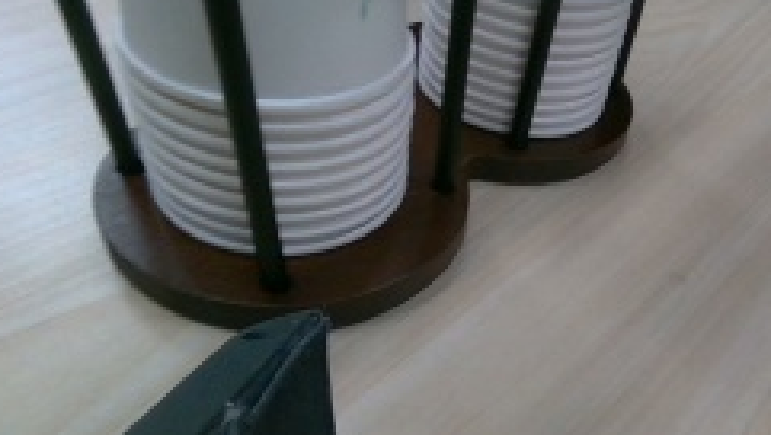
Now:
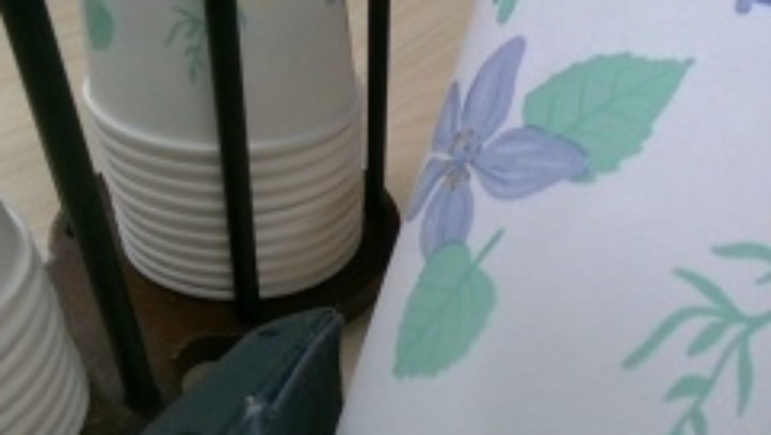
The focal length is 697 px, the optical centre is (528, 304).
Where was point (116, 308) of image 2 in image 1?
[458, 99]
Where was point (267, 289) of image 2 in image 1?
[535, 128]
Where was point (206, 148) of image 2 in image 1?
out of view
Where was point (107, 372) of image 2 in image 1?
[418, 164]
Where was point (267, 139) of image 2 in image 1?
out of view
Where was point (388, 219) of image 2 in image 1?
[624, 99]
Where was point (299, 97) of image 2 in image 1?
out of view
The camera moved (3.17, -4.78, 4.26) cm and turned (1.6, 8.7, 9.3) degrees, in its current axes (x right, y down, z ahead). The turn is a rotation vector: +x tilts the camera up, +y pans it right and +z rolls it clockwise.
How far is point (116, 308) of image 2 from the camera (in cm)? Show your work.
Same point in image 1: (458, 99)
Lens distortion: small
Corrected for the turn = (458, 99) rotated by (-1.6, -8.7, -9.3) degrees = (318, 137)
Parallax in x = 318 − 116 = 202 px
Pixels from centre = 318 − 528 = -210 px
Depth = (focal length × move right − pixels from centre × move ahead) / parallax = (697 × 3.17 − (-210) × 4.26) / 202 = (2209.49 − (-894.6)) / 202 = 3104.09 / 202 = 15.4 cm
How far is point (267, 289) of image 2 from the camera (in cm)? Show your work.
Same point in image 1: (535, 128)
Lens distortion: small
Corrected for the turn = (535, 128) rotated by (-1.6, -8.7, -9.3) degrees = (402, 156)
Parallax in x = 402 − 267 = 135 px
Pixels from centre = 402 − 528 = -126 px
Depth = (focal length × move right − pixels from centre × move ahead) / parallax = (697 × 3.17 − (-126) × 4.26) / 135 = (2209.49 − (-536.76)) / 135 = 2746.25 / 135 = 20.3 cm
